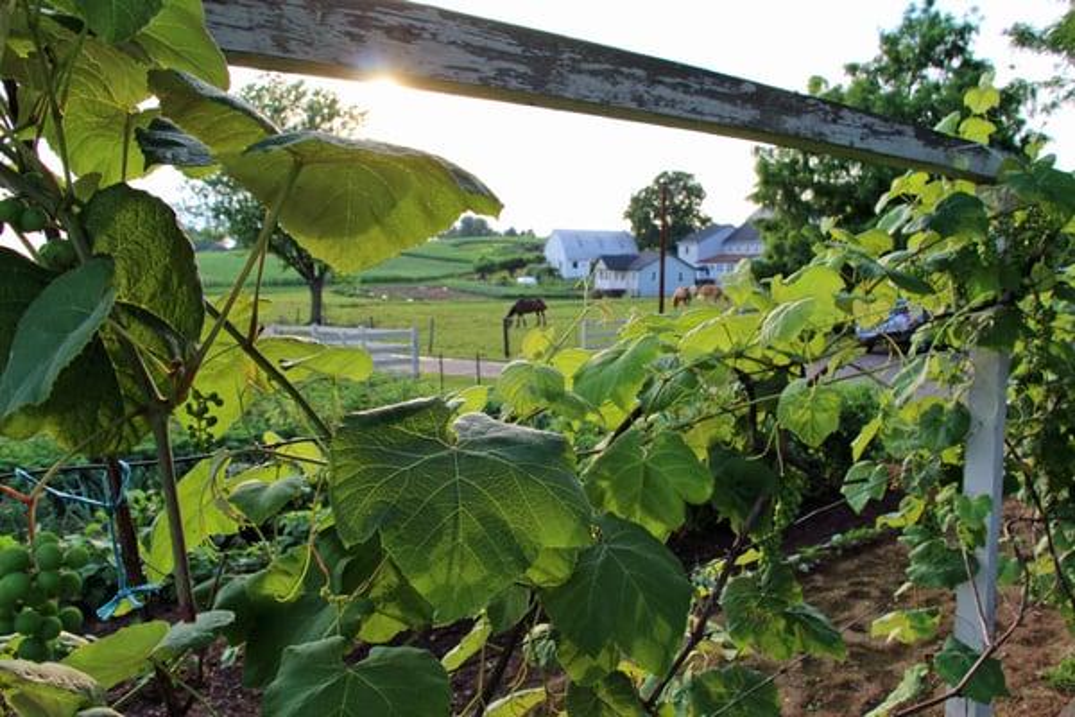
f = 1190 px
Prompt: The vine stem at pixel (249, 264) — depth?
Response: It's about 559 mm away.

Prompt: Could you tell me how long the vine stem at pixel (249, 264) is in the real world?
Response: About 115 mm.

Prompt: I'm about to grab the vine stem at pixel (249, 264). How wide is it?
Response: The vine stem at pixel (249, 264): about 5 mm.

